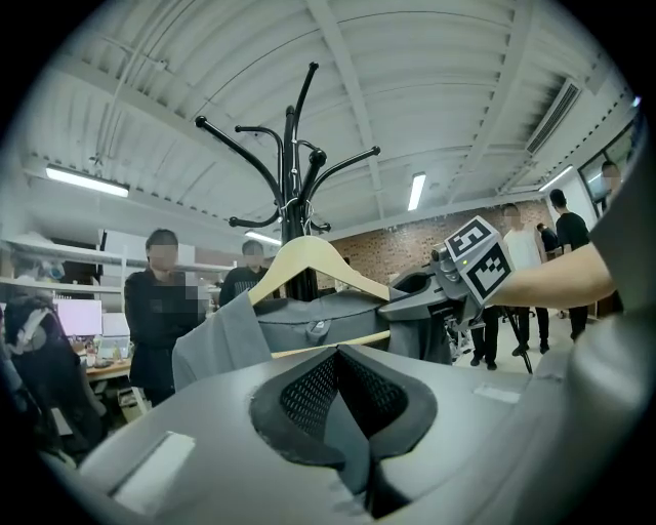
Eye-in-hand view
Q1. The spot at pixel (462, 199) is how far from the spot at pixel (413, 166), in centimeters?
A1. approximately 205.3 cm

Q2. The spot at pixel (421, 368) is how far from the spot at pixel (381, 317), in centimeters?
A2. approximately 15.6 cm

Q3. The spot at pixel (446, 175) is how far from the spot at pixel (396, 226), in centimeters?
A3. approximately 147.9 cm

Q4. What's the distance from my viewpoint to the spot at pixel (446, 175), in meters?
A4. approximately 2.134 m

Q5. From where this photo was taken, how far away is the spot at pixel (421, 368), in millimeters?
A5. approximately 61 mm

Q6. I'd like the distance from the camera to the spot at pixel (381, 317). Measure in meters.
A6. approximately 0.212 m

